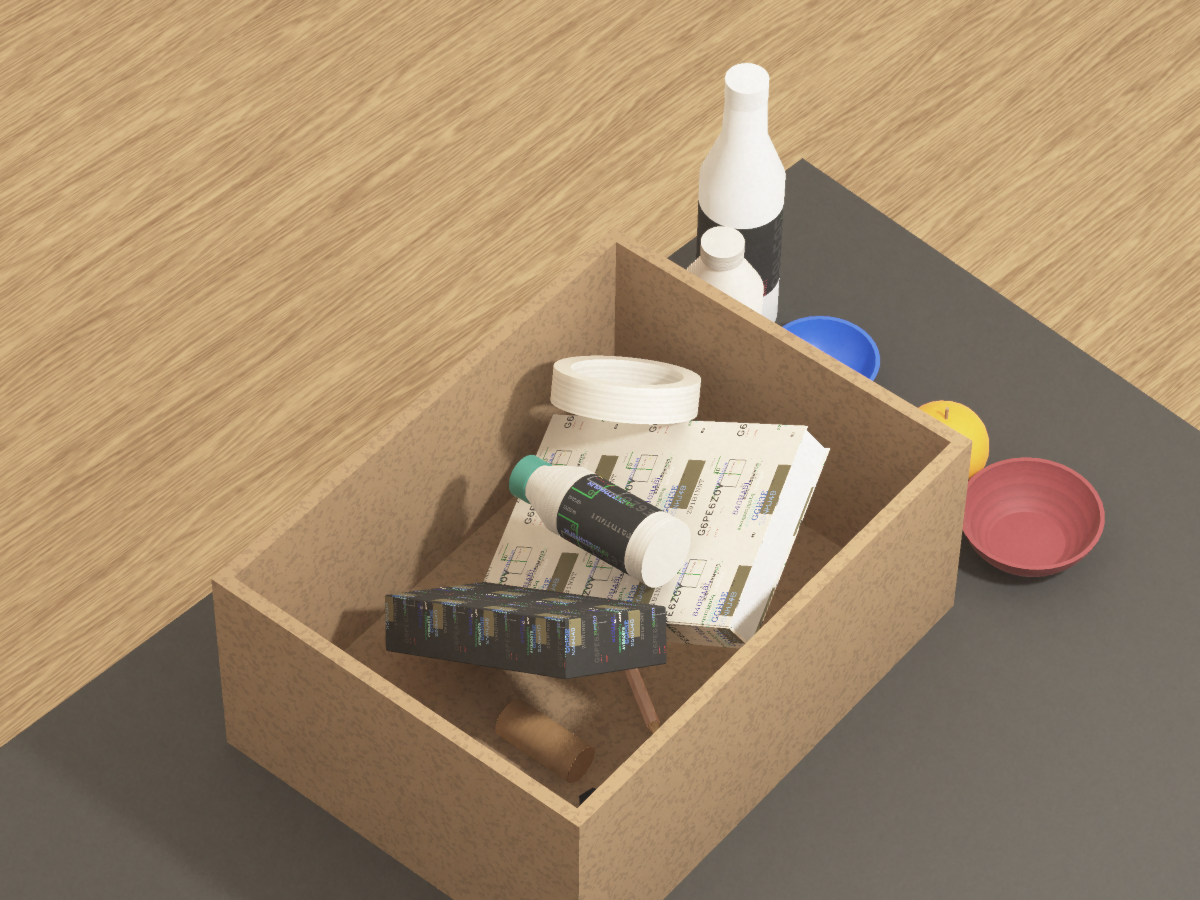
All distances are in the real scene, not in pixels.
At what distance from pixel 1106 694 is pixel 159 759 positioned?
24.79 inches

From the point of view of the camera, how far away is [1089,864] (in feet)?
8.850

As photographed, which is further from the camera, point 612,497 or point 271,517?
point 271,517

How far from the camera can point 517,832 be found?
2561 millimetres

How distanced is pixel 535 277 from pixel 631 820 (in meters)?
1.756

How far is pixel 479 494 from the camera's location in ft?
9.346

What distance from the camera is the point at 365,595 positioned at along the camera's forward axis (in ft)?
9.145

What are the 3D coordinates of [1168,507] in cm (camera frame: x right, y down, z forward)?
(39.4, 4.0, 289.6)

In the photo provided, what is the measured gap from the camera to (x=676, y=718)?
2.558 metres

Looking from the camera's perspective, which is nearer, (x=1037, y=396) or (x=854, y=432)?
(x=854, y=432)

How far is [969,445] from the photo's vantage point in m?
2.708

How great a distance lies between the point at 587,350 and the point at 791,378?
0.163m

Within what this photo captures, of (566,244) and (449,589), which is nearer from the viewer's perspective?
(449,589)

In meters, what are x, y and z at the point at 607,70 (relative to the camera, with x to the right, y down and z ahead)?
(0.008, -0.406, 4.473)

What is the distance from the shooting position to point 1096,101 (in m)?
4.448

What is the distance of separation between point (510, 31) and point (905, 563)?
6.192 ft

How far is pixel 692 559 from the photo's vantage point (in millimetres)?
2706
